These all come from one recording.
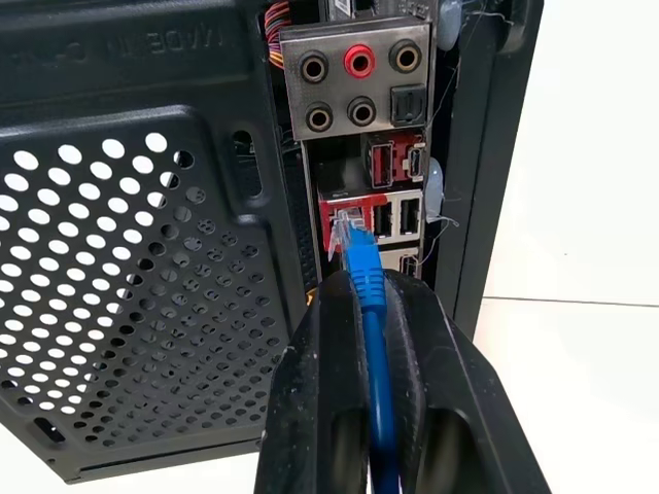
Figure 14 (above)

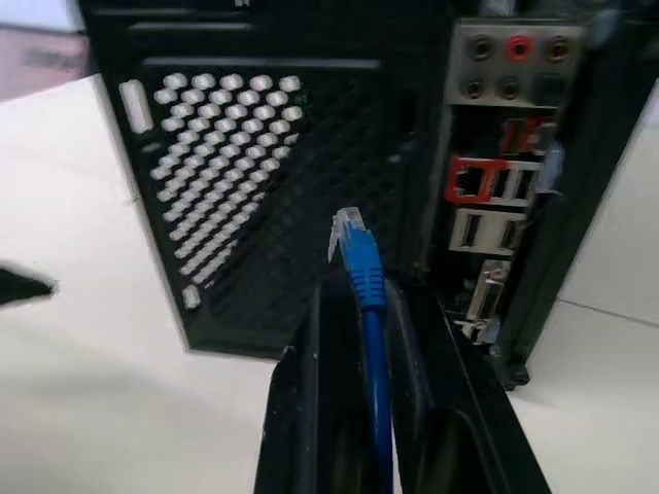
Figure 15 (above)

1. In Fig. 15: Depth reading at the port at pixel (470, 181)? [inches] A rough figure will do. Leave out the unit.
6
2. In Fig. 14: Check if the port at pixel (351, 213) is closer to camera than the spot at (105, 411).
Yes
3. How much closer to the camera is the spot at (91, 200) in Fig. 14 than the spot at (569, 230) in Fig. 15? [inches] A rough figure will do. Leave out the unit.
2
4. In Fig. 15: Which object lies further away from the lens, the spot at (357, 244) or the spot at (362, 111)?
spot at (362, 111)
